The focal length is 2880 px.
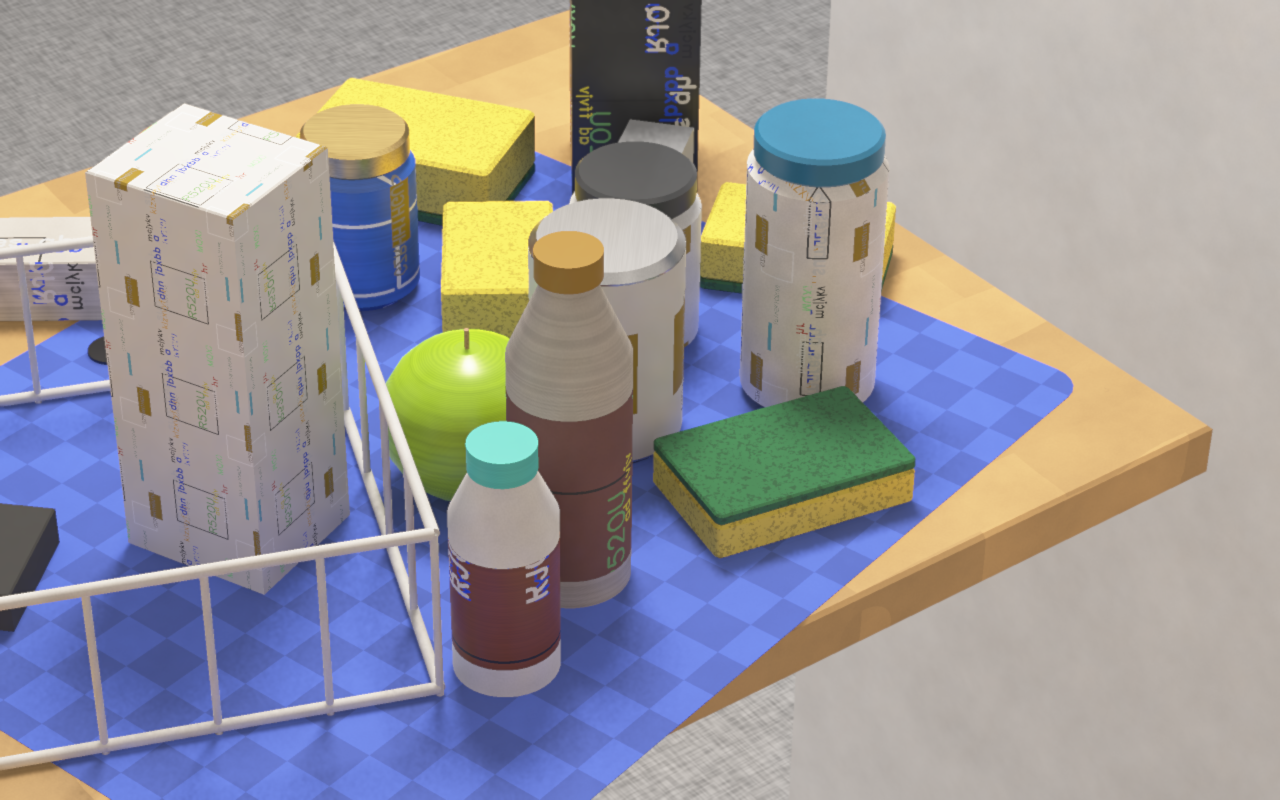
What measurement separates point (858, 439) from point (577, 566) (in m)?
0.162

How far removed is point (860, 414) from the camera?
54.05 inches

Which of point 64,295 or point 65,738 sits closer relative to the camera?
point 65,738

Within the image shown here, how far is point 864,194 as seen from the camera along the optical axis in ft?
4.399

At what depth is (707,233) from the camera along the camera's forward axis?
4.908ft

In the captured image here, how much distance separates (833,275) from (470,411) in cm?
18.8

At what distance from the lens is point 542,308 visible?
1.220 meters

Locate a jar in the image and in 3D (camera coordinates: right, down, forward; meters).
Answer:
(813,251), at (0.081, -0.070, 1.351)

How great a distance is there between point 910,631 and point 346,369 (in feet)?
2.657

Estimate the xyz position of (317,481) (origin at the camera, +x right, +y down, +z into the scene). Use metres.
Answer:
(-0.147, 0.037, 1.309)

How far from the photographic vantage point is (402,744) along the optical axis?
1216mm

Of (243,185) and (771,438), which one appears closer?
(243,185)

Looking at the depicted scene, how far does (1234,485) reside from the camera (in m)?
1.755

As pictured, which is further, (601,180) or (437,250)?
(437,250)

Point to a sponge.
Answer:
(487, 263)

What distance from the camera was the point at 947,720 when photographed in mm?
2105

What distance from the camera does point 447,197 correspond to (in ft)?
5.073

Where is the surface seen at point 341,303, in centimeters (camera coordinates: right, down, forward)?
(-14.2, -4.6, 137.1)

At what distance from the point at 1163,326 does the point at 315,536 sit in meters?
0.650
